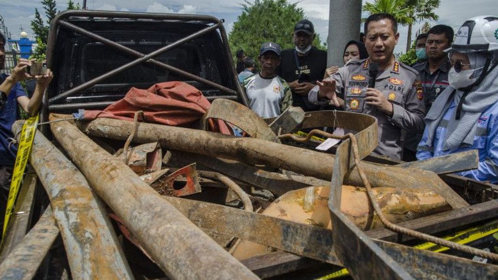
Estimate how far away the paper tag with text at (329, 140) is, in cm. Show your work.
Opposite edges: (320, 150), (343, 128)
Real size ≈ 17.3 cm
Size in pixels = √((343 − 320)² + (150 − 128)²) = 32 px
Focal length ≈ 380 px
Distance from the camera = focal length × real size / size in pixels = 380 × 17.3 / 32 = 205.4 cm
